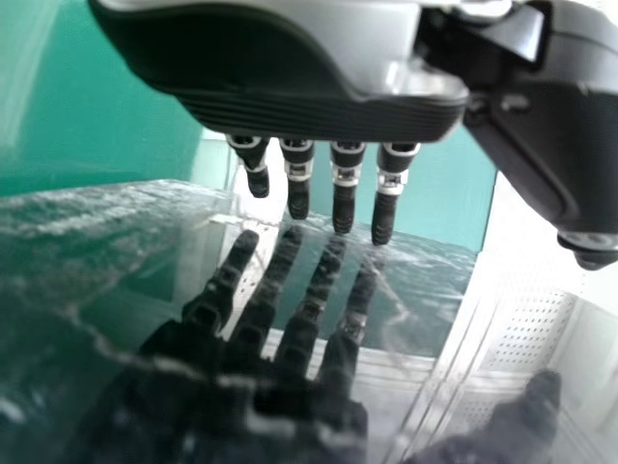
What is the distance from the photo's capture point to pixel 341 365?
0.247 ft

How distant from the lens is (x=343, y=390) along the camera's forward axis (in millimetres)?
66

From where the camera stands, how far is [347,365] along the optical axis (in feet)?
0.25

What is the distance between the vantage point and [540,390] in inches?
3.17

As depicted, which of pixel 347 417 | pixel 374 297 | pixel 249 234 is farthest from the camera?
pixel 249 234

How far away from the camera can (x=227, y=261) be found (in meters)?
0.13

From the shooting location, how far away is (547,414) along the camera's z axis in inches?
2.69

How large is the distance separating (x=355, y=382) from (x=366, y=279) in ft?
0.28

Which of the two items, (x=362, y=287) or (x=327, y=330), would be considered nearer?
(x=327, y=330)

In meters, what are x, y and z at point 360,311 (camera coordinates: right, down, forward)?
(0.013, 0.027, 0.113)

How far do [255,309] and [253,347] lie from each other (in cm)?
2.1

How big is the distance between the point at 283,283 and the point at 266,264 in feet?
0.07

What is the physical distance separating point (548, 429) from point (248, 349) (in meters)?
0.06

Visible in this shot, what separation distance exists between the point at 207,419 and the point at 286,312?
0.162ft

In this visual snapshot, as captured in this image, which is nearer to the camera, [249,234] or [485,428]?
[485,428]

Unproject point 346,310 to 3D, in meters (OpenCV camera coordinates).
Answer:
(0.008, 0.026, 0.111)

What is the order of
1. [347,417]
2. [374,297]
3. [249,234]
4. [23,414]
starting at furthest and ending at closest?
[249,234] → [374,297] → [347,417] → [23,414]

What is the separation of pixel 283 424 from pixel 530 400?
0.197 ft

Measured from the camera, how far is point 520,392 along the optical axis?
7.8cm

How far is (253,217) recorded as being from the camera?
23.1cm

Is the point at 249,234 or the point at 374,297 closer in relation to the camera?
the point at 374,297

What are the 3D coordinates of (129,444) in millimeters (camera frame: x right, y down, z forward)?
(-23, 27, 38)

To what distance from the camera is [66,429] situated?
37mm
